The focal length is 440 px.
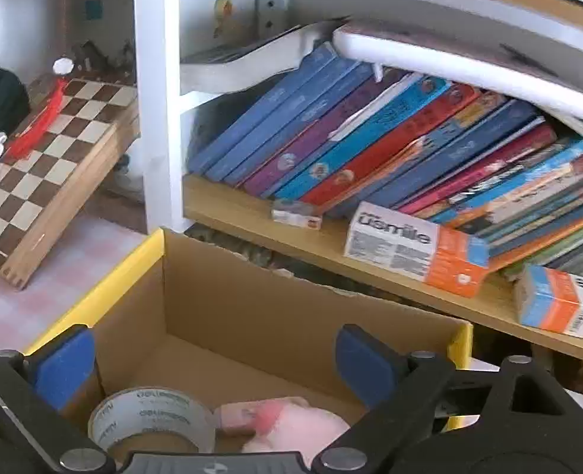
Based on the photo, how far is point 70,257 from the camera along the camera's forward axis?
0.451m

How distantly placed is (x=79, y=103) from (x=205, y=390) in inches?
14.71

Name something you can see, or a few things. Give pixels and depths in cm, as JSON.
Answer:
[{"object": "folding chessboard", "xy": [44, 174], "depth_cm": 42.1}, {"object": "white-and-orange carton", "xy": [415, 248], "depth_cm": 41.9}, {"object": "pink plush toy", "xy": [299, 420], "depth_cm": 24.5}]

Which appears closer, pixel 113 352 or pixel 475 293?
pixel 113 352

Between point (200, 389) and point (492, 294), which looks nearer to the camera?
point (200, 389)

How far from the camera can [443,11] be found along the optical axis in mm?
492

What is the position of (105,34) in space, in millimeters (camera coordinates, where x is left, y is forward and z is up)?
(339, 724, 386)

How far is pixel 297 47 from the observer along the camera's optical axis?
382 mm

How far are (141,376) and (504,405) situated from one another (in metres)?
0.333

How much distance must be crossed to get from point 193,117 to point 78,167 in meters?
0.141

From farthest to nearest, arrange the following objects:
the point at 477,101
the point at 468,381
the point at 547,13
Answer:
the point at 477,101
the point at 547,13
the point at 468,381

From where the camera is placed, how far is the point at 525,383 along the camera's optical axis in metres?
0.084

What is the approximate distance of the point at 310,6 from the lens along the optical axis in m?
0.571

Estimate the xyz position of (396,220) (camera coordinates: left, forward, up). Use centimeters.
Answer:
(-10.8, 44.5, 1.7)

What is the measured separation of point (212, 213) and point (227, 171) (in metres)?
0.065

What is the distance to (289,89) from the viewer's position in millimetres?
452

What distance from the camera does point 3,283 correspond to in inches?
15.70

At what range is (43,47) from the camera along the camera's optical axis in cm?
65.9
